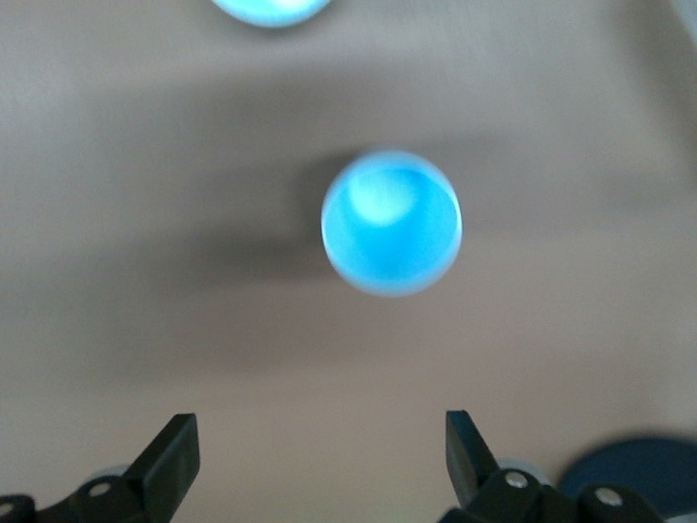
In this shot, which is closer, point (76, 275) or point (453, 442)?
point (453, 442)

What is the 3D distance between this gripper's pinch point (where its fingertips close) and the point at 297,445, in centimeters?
28.5

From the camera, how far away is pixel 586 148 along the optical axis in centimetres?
28.6

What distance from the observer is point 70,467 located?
1.455 ft

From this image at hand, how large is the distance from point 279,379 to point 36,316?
21.6cm

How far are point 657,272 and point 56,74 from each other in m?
0.46

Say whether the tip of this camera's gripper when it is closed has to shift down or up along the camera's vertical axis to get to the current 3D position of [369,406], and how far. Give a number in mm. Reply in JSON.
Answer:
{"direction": "down", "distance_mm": 74}

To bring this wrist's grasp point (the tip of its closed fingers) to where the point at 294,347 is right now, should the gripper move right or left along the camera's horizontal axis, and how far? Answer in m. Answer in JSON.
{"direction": "left", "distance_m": 0.038}

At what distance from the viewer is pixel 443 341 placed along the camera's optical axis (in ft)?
1.18

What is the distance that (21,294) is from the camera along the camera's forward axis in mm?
352

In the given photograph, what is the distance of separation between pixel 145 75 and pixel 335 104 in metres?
0.13

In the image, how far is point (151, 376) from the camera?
38.6 cm

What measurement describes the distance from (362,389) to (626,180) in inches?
10.57

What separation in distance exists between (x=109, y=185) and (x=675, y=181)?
40.7 cm

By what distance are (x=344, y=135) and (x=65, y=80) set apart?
0.19 meters

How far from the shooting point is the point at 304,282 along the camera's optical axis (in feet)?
1.11

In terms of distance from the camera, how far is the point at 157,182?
306mm

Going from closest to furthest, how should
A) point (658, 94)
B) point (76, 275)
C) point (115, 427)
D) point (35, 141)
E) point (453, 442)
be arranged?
1. point (453, 442)
2. point (658, 94)
3. point (35, 141)
4. point (76, 275)
5. point (115, 427)

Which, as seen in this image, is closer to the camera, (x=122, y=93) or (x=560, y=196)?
(x=122, y=93)

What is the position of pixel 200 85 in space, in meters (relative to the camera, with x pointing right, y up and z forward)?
(-0.099, 0.117, 0.277)

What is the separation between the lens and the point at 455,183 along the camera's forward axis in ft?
0.98

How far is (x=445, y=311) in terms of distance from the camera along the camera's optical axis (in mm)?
345

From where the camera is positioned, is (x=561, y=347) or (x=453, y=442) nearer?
(x=453, y=442)

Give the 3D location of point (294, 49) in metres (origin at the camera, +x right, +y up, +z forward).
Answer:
(-0.036, 0.136, 0.266)

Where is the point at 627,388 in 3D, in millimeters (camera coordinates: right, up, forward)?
(248, -112, 375)

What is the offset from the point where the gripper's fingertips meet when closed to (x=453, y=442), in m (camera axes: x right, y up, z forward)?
(0.044, 0.002, -0.028)

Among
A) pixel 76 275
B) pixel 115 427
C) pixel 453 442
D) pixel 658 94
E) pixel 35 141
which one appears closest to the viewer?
pixel 453 442
